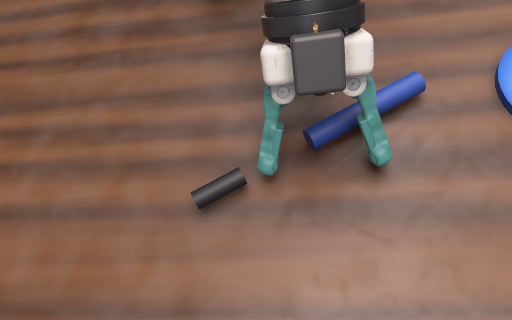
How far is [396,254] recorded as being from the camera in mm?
270

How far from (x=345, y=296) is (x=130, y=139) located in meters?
0.239

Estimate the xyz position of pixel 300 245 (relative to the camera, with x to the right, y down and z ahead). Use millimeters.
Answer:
(34, 64, 285)

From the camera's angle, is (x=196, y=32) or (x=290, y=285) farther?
(x=196, y=32)

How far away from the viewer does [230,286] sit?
0.912 feet

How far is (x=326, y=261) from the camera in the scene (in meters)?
0.275

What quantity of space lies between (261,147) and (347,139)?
80 mm

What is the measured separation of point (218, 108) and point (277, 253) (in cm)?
15.4

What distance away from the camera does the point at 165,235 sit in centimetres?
30.7

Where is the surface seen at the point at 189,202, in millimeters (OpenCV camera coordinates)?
(-56, 36, 319)

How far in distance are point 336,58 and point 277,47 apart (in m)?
0.043

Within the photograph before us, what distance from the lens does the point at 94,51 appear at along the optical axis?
0.439m

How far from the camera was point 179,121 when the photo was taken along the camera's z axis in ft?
1.197

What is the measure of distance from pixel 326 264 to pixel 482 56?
9.46 inches

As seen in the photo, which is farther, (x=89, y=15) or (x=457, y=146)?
(x=89, y=15)

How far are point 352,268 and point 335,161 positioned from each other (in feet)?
0.291

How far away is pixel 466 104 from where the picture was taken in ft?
1.055

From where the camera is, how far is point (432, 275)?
259mm

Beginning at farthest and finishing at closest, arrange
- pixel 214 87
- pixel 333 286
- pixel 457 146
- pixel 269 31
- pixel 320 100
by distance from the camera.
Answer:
1. pixel 214 87
2. pixel 320 100
3. pixel 457 146
4. pixel 333 286
5. pixel 269 31

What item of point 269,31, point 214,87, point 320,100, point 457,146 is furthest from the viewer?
point 214,87

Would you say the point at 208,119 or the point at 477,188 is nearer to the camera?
the point at 477,188

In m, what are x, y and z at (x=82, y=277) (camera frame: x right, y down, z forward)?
(-0.138, 0.094, 0.301)

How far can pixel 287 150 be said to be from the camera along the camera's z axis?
1.077ft
